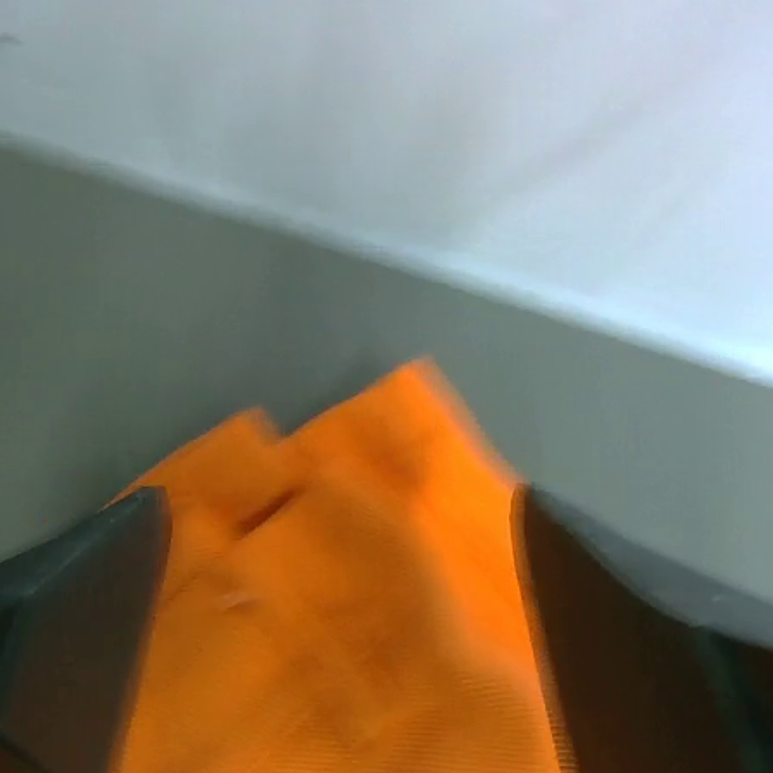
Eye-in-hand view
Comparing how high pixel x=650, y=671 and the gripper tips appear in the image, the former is lower.
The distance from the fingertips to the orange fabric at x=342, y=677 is 47 mm.
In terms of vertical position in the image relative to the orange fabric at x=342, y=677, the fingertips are further up.
